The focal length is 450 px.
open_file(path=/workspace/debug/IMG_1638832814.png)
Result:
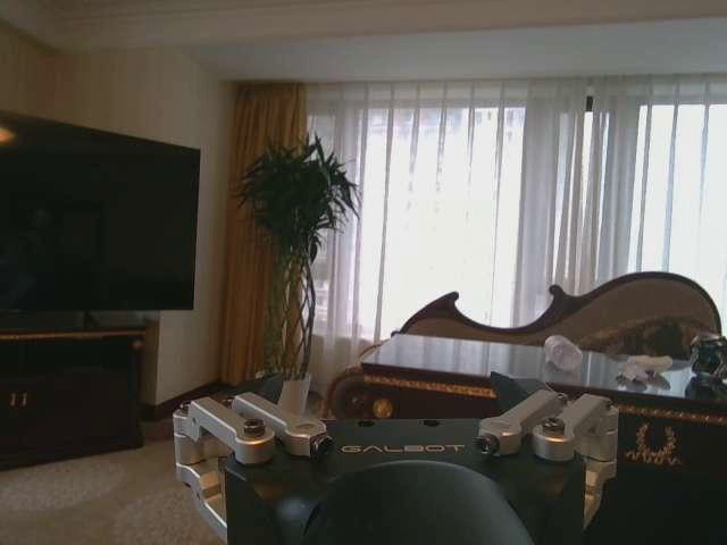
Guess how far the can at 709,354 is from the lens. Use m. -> 0.99 m.
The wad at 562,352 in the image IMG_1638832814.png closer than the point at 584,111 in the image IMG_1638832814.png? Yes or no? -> Yes.
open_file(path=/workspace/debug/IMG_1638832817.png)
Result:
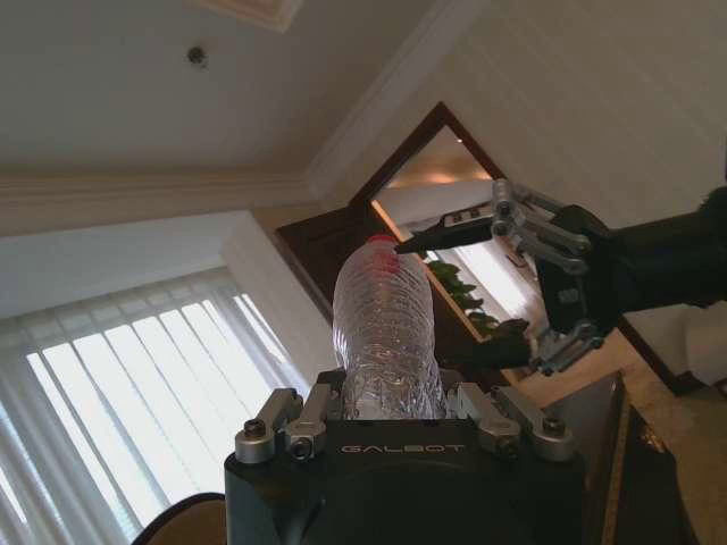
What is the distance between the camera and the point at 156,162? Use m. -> The depth is 2.17 m.
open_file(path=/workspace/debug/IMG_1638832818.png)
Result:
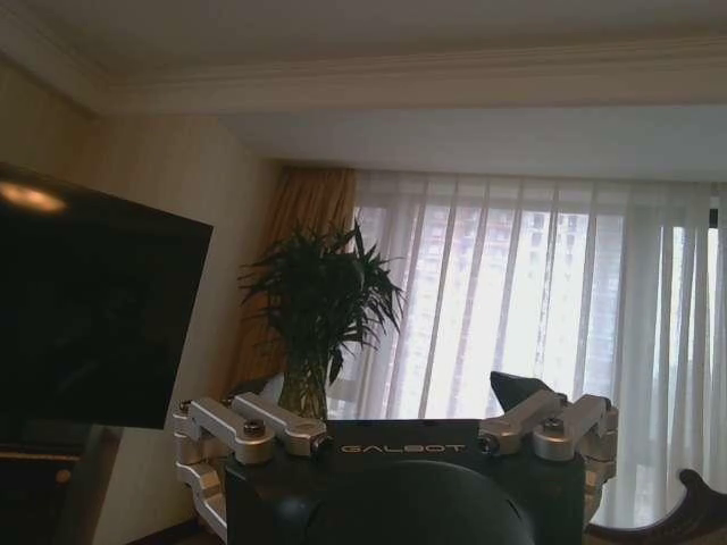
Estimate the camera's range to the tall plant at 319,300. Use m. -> Its depth is about 1.87 m.
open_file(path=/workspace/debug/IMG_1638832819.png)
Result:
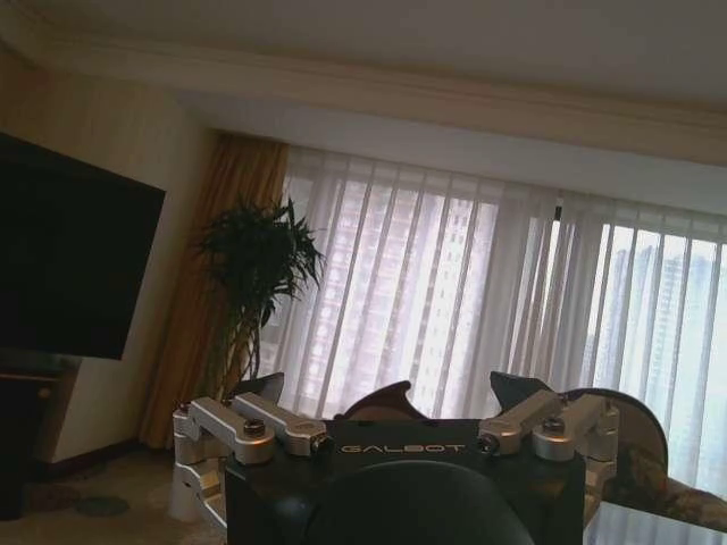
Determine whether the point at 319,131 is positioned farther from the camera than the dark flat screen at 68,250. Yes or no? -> Yes.
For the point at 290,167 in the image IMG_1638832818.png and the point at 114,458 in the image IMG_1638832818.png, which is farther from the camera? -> My answer is the point at 290,167 in the image IMG_1638832818.png.
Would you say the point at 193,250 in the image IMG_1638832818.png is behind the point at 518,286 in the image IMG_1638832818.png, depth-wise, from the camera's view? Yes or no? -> No.
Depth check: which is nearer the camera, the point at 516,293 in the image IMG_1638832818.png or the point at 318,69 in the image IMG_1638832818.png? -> Looks like the point at 318,69 in the image IMG_1638832818.png.
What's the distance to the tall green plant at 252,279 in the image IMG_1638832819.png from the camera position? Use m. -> It's 2.37 m away.
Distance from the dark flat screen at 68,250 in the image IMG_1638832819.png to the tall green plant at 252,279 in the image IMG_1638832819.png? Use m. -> Looks like 0.86 m.
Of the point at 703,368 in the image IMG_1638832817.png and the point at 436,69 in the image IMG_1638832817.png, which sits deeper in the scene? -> The point at 436,69 in the image IMG_1638832817.png is more distant.
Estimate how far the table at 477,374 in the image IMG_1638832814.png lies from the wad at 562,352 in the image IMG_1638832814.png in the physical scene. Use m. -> Approximately 0.22 m.
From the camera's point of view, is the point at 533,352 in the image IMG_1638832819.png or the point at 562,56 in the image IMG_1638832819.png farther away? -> The point at 533,352 in the image IMG_1638832819.png lies farther out.
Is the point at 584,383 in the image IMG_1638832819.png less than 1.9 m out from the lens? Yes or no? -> No.
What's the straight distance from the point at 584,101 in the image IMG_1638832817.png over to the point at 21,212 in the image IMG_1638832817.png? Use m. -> roughly 2.48 m
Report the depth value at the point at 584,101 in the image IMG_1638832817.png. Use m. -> It's 2.14 m away.
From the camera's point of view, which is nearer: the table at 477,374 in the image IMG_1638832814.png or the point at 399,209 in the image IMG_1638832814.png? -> Looks like the table at 477,374 in the image IMG_1638832814.png.
